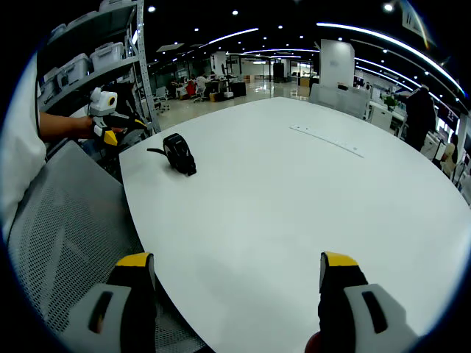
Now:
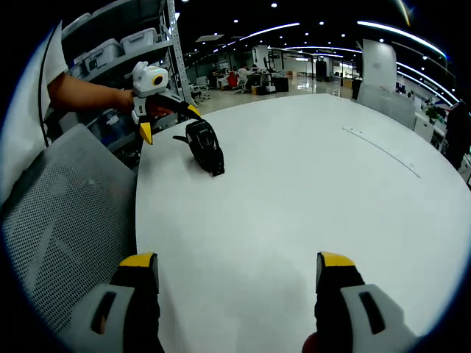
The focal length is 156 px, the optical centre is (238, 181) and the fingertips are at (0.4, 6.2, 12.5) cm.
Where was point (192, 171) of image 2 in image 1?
[169, 178]
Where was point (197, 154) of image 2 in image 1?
[174, 161]
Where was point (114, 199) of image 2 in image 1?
[111, 206]
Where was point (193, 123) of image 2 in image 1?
[169, 137]
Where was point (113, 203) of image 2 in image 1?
[112, 209]
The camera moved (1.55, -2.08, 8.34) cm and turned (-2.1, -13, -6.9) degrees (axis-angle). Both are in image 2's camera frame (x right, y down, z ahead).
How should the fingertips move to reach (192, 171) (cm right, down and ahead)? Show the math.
Same point in image 1: (169, 178)
Lens distortion: too large to triangulate
Depth by eye: about 29.4 cm
Right of the camera: about -9.0 cm
Down from the camera: about -2.0 cm
From the fingertips = (right, down, depth) - fingertips = (-9.0, -2.0, 29.4) - (0.4, 6.2, 12.5) = (-9.4, -8.2, 16.9) cm
Is that point where the fingertips would close? no
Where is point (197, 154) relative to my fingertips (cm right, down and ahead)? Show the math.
Same point in image 1: (174, 161)
Lens distortion: too large to triangulate
Depth by eye: about 27.5 cm
Right of the camera: about -7.5 cm
Down from the camera: about -5.1 cm
From the fingertips = (right, down, depth) - fingertips = (-7.5, -5.1, 27.5) - (0.4, 6.2, 12.5) = (-7.9, -11.3, 15.0) cm
Is that point where the fingertips would close? no
